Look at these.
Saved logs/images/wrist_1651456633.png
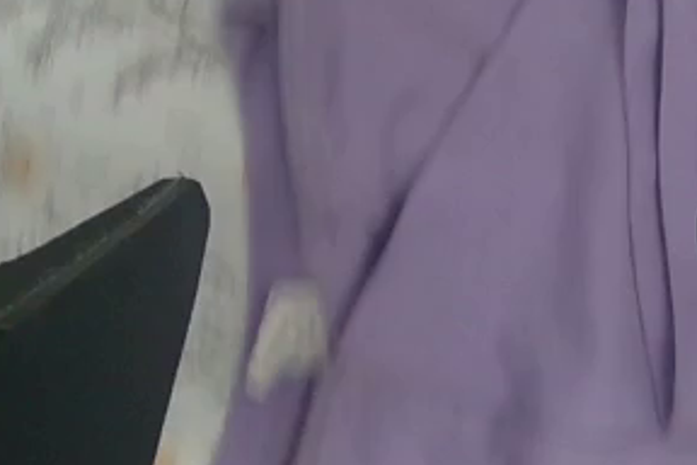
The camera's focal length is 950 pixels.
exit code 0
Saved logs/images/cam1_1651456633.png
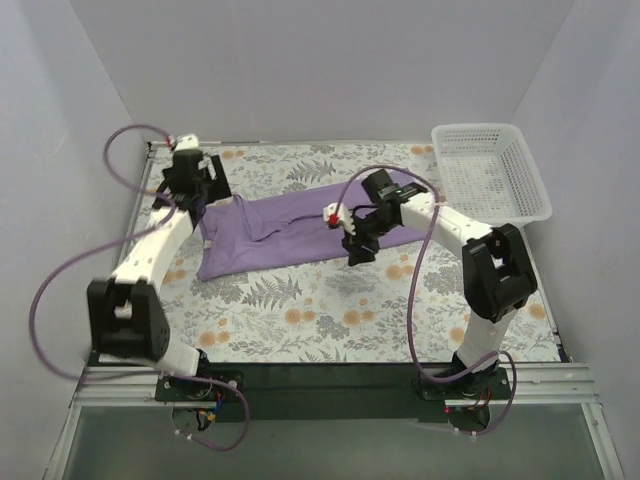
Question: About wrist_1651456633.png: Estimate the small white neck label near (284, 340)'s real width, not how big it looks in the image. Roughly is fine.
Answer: 23 mm.

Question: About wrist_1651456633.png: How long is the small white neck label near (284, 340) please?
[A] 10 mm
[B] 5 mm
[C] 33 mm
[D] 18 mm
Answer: C

